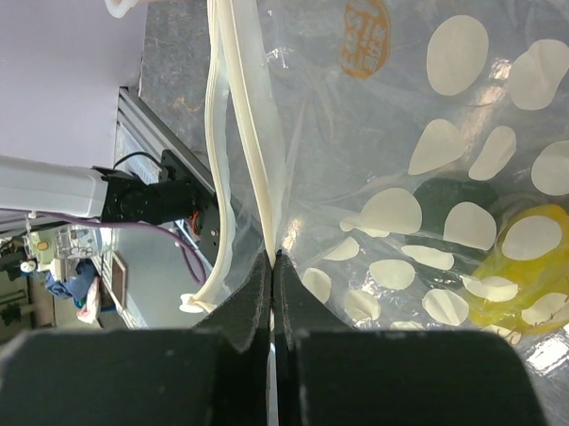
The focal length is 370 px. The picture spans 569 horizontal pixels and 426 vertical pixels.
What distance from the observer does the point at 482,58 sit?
245mm

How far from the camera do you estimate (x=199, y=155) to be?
55.7cm

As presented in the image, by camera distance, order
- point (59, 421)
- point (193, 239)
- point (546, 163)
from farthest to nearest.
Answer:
point (193, 239)
point (546, 163)
point (59, 421)

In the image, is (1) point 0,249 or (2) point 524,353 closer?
(2) point 524,353

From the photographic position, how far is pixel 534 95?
234mm

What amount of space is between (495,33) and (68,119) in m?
0.73

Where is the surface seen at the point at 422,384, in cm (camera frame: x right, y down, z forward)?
(1.2, 1.5, 3.1)

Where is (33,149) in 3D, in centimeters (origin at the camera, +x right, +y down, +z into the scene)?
(-48.2, -12.3, 69.2)

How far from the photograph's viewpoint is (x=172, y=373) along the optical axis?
3.2 centimetres

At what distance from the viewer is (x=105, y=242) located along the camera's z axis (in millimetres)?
931

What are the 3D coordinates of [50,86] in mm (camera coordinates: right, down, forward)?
(-420, -226, 646)

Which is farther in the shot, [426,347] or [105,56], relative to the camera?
[105,56]

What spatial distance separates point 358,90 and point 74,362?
34.1cm

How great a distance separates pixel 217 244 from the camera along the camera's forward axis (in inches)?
21.71

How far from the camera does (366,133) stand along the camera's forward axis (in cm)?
34.0

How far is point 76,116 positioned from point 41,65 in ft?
0.36

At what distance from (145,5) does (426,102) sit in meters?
0.53

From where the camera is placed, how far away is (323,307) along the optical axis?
0.09m

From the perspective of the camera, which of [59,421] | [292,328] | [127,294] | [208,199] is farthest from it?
[127,294]

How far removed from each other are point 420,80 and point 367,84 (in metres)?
0.05

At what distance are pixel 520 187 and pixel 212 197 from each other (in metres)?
0.40

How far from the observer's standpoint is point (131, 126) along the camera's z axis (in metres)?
0.72
